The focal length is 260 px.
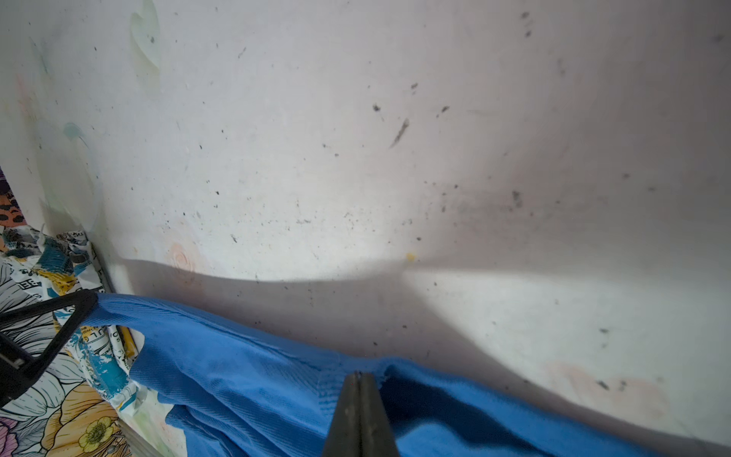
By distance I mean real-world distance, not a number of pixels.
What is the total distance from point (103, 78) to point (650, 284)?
0.349m

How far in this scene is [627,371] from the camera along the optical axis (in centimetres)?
9.0

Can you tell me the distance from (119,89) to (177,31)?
0.093 metres

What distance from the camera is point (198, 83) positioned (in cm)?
15.4

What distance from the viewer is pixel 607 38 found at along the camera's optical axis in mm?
71

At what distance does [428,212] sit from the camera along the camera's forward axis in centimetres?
10.9

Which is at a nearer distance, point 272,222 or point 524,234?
point 524,234

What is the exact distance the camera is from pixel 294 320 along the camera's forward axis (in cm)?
17.4

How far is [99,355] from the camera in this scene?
1.109 ft

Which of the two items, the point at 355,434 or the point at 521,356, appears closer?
the point at 355,434

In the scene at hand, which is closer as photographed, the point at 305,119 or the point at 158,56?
the point at 305,119

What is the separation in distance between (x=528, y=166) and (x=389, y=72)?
0.202 feet

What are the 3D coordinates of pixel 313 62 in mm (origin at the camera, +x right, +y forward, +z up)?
(-21, 115, 75)

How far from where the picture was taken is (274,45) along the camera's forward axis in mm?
122

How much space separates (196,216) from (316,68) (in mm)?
145

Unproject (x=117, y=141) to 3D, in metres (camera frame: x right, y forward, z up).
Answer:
(-0.212, 0.224, 0.082)

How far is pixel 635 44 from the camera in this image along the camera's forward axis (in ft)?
0.226
